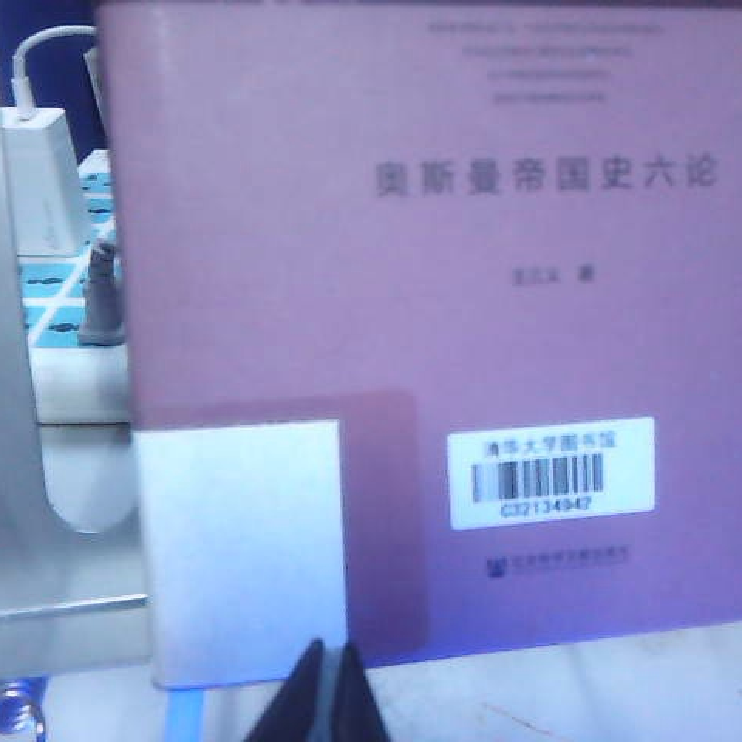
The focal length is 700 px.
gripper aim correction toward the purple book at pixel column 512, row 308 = right: 3 centimetres, up: 4 centimetres
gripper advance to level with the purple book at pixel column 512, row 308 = 4 centimetres
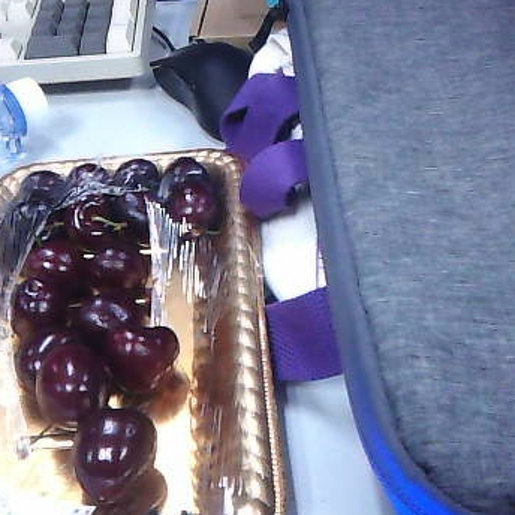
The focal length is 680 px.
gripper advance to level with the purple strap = 15 centimetres
